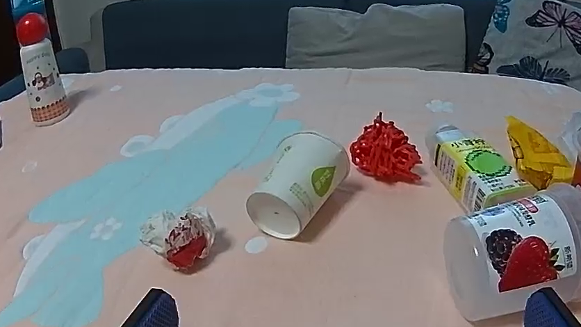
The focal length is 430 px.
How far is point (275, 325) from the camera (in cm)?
28.5
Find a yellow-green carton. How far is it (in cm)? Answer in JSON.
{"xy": [474, 167], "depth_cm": 37.8}
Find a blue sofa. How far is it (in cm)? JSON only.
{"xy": [224, 33], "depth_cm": 145.6}
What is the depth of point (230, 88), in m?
0.679
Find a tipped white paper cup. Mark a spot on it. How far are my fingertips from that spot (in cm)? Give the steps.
Where the fingertips would meet: at (346, 283), depth ≈ 13.1 cm
Tipped white paper cup: at (298, 183), depth ≈ 34.9 cm
Ahead = object depth − fingertip depth = 34.9 − 13.1 = 21.8 cm
Right of the fingertips ≈ -4.0 cm
Down from the fingertips ≈ -2.5 cm
Total distance = √(ahead² + right² + down²) = √(21.8² + (-4.0)² + (-2.5)²) = 22.3 cm
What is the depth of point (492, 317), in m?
0.267
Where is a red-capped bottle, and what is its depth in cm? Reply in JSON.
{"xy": [39, 78], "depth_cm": 55.8}
